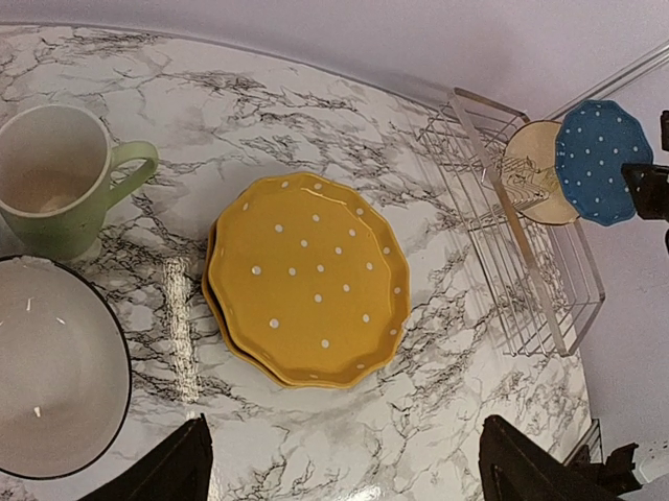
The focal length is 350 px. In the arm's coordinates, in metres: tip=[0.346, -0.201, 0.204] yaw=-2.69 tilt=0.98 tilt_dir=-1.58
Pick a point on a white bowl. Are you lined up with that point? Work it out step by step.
White bowl: pixel (64, 349)
Where the gripper would land, going straight down: (206, 412)
Error right in the image ≈ -0.117 m
Error up in the image ≈ 0.032 m
Image right, in the arm's axes = (cos(yaw), sin(yaw)) = (cos(-2.69), sin(-2.69)) = (-0.900, -0.436)
Image up, in the arm's axes = (-sin(yaw), cos(yaw)) = (0.436, -0.900)
Move = error right · image right + error up · image up = -0.117 · (-0.900, -0.436) + 0.032 · (0.436, -0.900) = (0.119, 0.022) m
Goal = tip + move = (0.346, -0.201) + (0.119, 0.022) = (0.465, -0.179) m
Length of the move = √(0.119² + 0.022²) = 0.121 m
Lined up (within 0.02 m)? 0.121 ≥ 0.02, so no
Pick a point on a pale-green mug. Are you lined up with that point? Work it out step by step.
Pale-green mug: pixel (59, 157)
Where the gripper would land, going straight down: (206, 412)
Error right in the image ≈ -0.148 m
Error up in the image ≈ 0.154 m
Image right, in the arm's axes = (cos(yaw), sin(yaw)) = (cos(-2.69), sin(-2.69)) = (-0.900, -0.436)
Image up, in the arm's axes = (-sin(yaw), cos(yaw)) = (0.436, -0.900)
Move = error right · image right + error up · image up = -0.148 · (-0.900, -0.436) + 0.154 · (0.436, -0.900) = (0.200, -0.074) m
Goal = tip + move = (0.346, -0.201) + (0.200, -0.074) = (0.546, -0.275) m
Length of the move = √(0.200² + (-0.074)²) = 0.213 m
Lined up (within 0.02 m)? 0.213 ≥ 0.02, so no
